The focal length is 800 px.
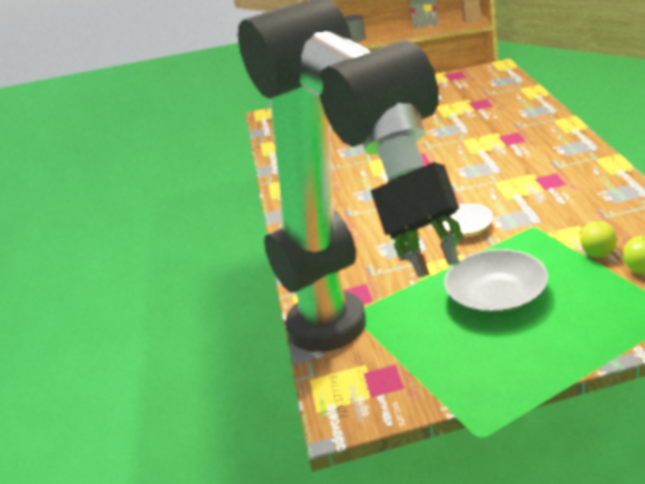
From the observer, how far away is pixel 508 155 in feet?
6.21

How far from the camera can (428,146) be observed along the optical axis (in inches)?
79.27

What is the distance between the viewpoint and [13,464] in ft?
7.94

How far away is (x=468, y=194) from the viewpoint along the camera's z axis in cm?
177.0

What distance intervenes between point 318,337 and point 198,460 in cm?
104.9

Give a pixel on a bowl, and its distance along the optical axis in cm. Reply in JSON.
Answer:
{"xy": [495, 280], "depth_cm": 147.0}

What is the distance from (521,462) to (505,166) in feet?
2.54

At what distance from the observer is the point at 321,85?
1.04m

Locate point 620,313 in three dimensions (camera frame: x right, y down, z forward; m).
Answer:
(0.512, 0.125, 1.326)

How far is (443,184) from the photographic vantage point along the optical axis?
3.178ft

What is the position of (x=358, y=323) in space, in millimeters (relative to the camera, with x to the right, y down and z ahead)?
(64, 142, 1401)

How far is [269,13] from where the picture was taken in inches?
41.56

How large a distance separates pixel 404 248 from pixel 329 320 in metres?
0.42

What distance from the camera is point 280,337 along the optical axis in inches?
105.22

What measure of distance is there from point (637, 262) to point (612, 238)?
8.0 cm
